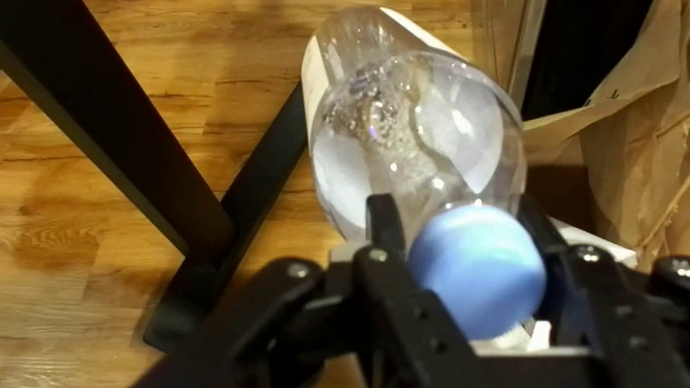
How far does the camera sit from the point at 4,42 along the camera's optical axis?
16.98 inches

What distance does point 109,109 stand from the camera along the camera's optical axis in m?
0.552

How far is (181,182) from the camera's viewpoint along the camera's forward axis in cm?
71.4

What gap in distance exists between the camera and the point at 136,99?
1.911ft

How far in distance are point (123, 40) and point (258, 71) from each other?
36.5 cm

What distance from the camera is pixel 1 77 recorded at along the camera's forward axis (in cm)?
130.3

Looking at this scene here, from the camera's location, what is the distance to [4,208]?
3.657 ft

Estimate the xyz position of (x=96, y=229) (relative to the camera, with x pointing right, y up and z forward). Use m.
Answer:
(-0.479, -0.069, 1.066)

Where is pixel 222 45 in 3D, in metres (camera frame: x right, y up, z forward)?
(-0.283, 0.345, 1.267)

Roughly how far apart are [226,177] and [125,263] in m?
0.244

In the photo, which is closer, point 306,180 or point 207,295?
point 207,295

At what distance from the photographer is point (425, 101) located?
18.2 centimetres

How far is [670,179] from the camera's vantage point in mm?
385

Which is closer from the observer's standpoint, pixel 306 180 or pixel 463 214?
pixel 463 214

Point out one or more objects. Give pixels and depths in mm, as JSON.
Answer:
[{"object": "blue cap", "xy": [476, 269], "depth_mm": 134}, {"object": "black table leg", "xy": [84, 93], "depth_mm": 517}, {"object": "paper bag", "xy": [650, 122], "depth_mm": 427}]

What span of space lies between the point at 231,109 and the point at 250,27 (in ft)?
0.798

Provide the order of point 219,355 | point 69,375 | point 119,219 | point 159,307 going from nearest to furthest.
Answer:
point 219,355 < point 159,307 < point 69,375 < point 119,219

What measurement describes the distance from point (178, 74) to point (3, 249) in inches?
19.68
